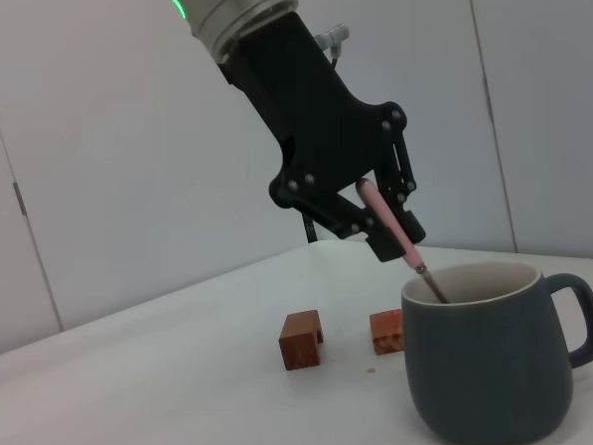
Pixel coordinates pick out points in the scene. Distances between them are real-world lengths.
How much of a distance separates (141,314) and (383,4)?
0.507 m

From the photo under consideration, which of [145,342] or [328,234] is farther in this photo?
[328,234]

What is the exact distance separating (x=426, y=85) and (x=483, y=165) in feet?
0.389

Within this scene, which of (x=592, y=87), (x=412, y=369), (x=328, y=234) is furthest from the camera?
(x=328, y=234)

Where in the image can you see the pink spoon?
(394, 228)

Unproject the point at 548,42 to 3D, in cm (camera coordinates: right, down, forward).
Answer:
(24.1, -17.3, 58.0)

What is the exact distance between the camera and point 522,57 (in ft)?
1.994

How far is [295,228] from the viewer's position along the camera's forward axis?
39.39 inches

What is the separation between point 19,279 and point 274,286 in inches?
13.29

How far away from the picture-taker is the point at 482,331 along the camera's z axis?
32.0cm

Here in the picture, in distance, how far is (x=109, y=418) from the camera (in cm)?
49.9

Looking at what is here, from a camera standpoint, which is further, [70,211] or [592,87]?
[70,211]

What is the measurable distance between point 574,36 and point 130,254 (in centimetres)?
62.5

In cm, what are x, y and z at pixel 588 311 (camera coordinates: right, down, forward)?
(18.2, 5.5, 37.6)

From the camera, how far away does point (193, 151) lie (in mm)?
908

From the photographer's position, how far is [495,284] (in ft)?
1.225

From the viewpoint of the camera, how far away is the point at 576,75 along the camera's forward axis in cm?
56.8

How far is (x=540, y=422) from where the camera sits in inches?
12.92
